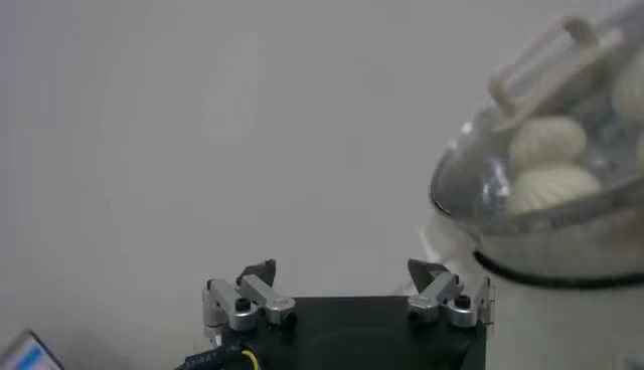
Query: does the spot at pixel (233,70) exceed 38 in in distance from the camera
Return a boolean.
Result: False
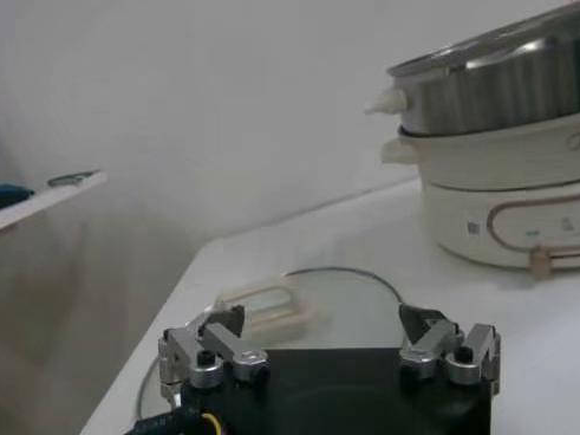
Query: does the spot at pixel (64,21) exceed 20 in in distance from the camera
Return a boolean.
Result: True
